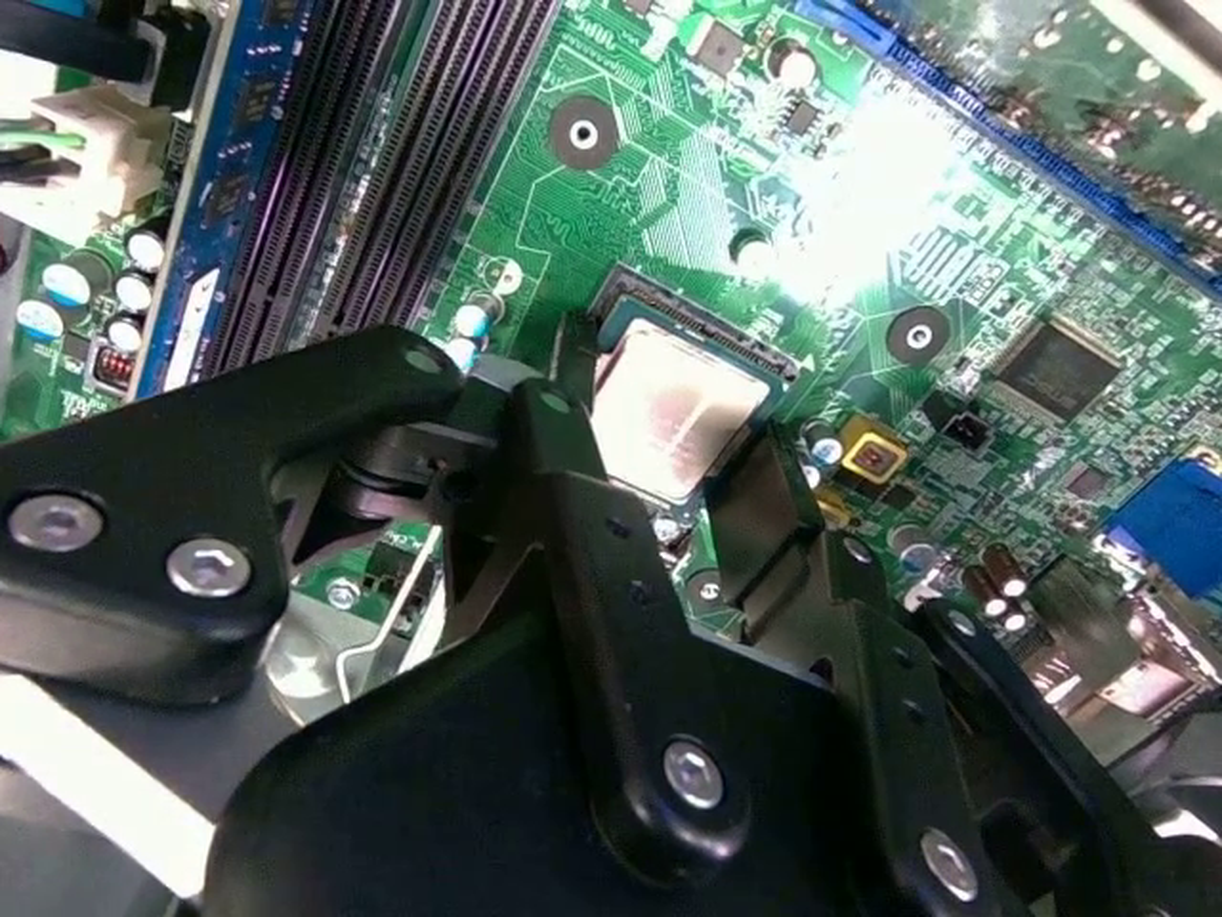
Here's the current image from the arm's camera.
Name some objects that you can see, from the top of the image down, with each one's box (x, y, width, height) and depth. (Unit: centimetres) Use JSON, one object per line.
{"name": "blue RAM module", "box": [136, 0, 179, 397], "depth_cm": 10.2}
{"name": "green motherboard", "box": [4, 0, 1218, 596], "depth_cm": 15.0}
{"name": "white plastic cable connector", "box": [0, 84, 172, 162], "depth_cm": 11.3}
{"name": "green motherboard", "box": [0, 225, 126, 214], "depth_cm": 15.2}

